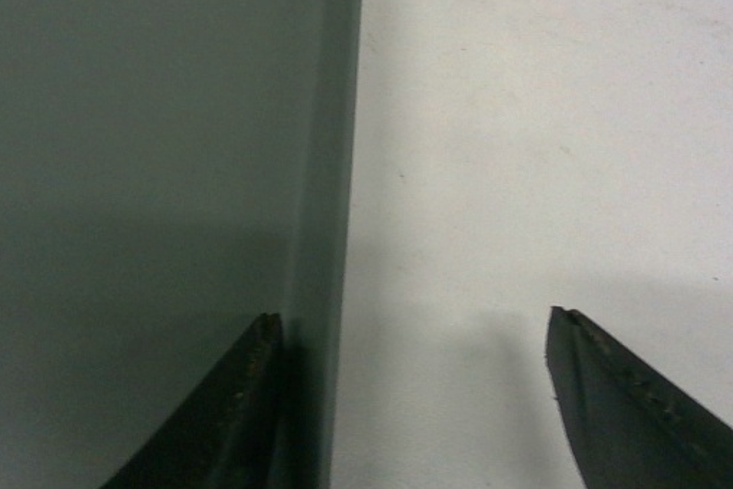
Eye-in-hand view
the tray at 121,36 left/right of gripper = left
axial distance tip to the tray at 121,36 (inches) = 2
